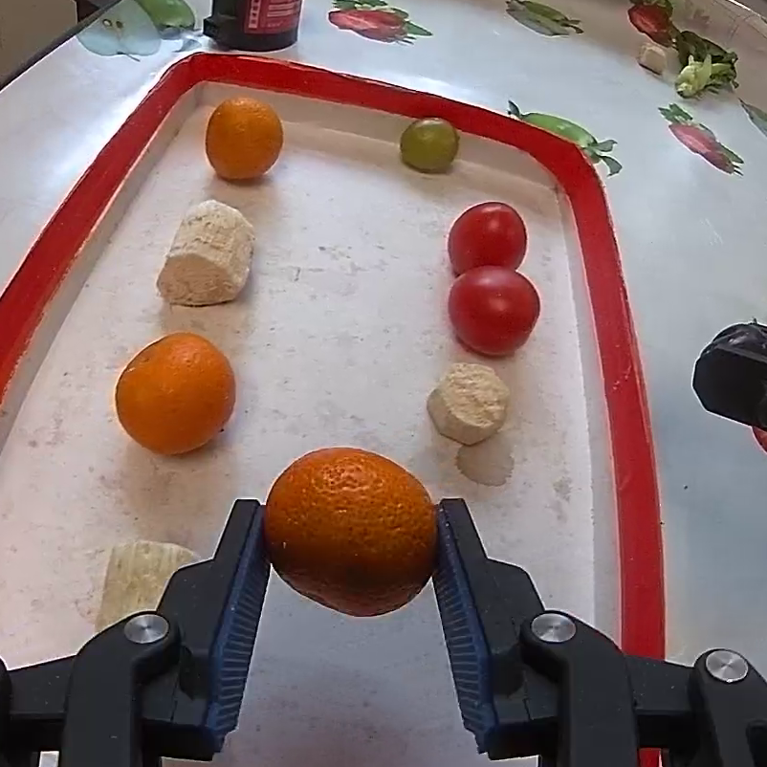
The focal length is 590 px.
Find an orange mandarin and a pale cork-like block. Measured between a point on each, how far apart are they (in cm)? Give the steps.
Orange mandarin: pixel (351, 527), depth ~ 10.5 cm
Pale cork-like block: pixel (206, 267), depth ~ 18.6 cm
Gap across the image ~ 7.7 cm
Depth gap = 18.6 - 10.5 = 8.1 cm
Distance = sqrt(gap across the image**2 + depth gap**2) = sqrt(7.7**2 + 8.1**2) = 11.2 cm
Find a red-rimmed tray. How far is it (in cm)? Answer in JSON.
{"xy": [606, 273], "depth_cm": 22.3}
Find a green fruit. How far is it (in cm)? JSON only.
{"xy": [428, 144], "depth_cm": 25.8}
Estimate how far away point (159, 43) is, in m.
0.30
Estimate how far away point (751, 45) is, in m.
0.50
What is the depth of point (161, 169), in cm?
24.2
